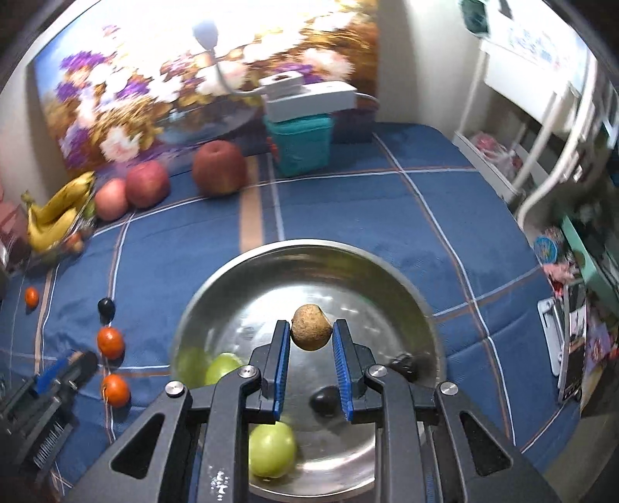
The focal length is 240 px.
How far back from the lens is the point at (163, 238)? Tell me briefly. 0.271 m, roughly.
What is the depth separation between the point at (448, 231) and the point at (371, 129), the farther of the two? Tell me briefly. Around 0.084 m deeper.
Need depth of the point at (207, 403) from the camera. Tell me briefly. Roughly 0.063 m.
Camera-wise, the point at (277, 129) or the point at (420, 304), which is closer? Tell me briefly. The point at (420, 304), I think.
